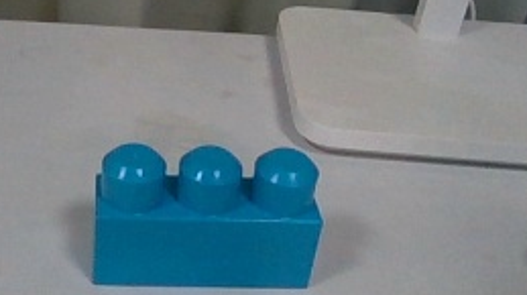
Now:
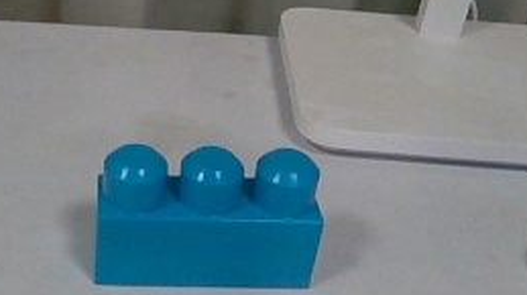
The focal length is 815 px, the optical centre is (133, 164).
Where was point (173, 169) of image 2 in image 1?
[172, 169]
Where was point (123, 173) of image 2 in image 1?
[121, 173]
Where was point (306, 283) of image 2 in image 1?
[304, 283]
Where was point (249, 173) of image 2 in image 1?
[247, 173]
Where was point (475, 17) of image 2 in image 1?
[473, 16]
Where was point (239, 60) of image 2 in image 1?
[237, 59]
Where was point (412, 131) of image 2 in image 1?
[410, 130]
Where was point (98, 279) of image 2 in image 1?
[97, 279]
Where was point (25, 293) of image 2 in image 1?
[23, 294]
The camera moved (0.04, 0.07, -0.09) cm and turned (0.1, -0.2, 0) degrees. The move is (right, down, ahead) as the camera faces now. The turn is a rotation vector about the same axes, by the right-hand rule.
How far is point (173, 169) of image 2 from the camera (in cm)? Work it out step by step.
Match in image 1: (172, 169)
Lens distortion: small
Without the rotation = (172, 169) rotated by (-0.1, 0.2, 0) degrees = (175, 170)
Shift in x = 175 - 173 = 2 px, too small to triangulate
Depth by eye: about 43.4 cm
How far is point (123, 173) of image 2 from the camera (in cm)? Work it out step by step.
Match in image 1: (121, 173)
Lens distortion: small
Without the rotation = (121, 173) rotated by (-0.1, 0.2, 0) degrees = (124, 174)
Shift in x = 124 - 123 = 1 px, too small to triangulate
Depth by eye: about 33.2 cm
